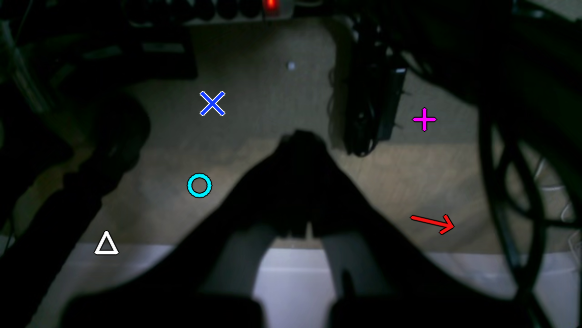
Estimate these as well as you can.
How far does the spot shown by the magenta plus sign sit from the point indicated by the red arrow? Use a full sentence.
Measured point to point, the point indicated by the red arrow and the spot shown by the magenta plus sign are 19.1 in apart.
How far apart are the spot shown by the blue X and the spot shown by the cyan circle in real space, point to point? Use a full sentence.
Between the spot shown by the blue X and the spot shown by the cyan circle, the distance is 12.1 in.
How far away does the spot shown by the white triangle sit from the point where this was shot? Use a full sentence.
The spot shown by the white triangle appears at a camera distance of 41.1 in.
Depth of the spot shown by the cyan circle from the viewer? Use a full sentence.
Along the camera's viewing axis, the spot shown by the cyan circle is 32.1 in out.
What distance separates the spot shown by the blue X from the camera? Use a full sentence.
The spot shown by the blue X has a depth from the camera of 24.8 in.
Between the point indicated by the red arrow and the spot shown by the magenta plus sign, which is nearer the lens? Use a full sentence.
Measured from the camera, the closer of the spot shown by the magenta plus sign and the point indicated by the red arrow is the spot shown by the magenta plus sign.
